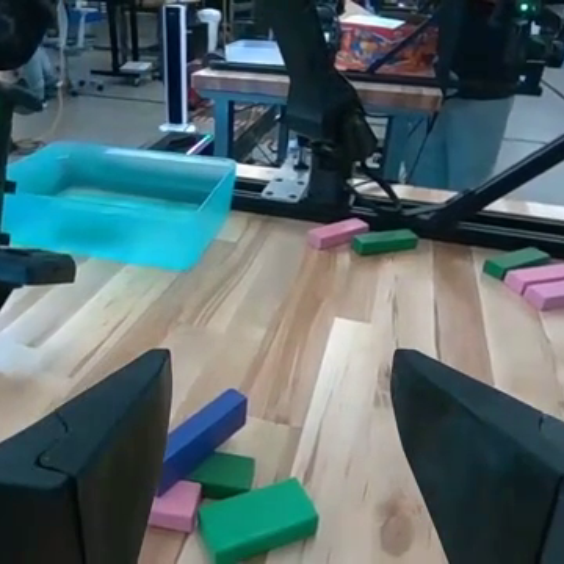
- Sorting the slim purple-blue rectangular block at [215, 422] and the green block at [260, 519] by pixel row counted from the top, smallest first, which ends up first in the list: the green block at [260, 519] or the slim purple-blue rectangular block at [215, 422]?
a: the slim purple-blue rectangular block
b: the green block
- a
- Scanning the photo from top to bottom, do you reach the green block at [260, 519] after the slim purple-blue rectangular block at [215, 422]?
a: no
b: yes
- b
